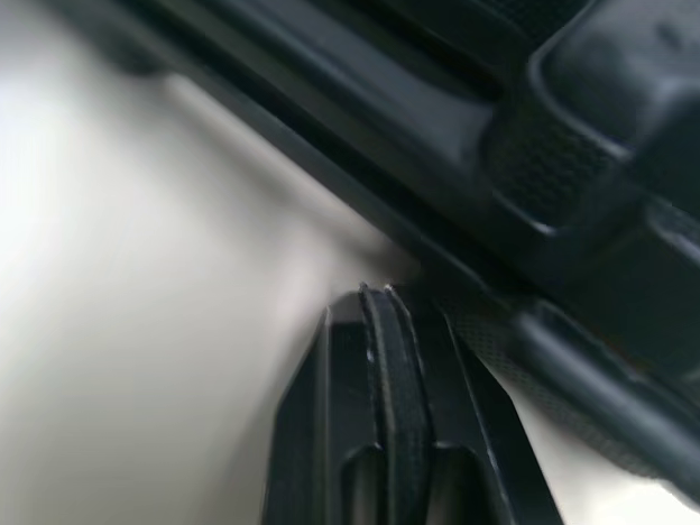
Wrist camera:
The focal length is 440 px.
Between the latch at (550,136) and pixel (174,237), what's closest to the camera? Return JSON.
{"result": "latch at (550,136)"}
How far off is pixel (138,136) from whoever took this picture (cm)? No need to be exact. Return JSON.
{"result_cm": 11}
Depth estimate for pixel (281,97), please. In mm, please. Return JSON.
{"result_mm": 78}
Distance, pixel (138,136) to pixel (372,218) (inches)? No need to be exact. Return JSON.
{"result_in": 3}
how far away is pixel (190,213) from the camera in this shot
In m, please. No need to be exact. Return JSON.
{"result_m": 0.10}
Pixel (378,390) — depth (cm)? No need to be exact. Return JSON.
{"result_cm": 6}
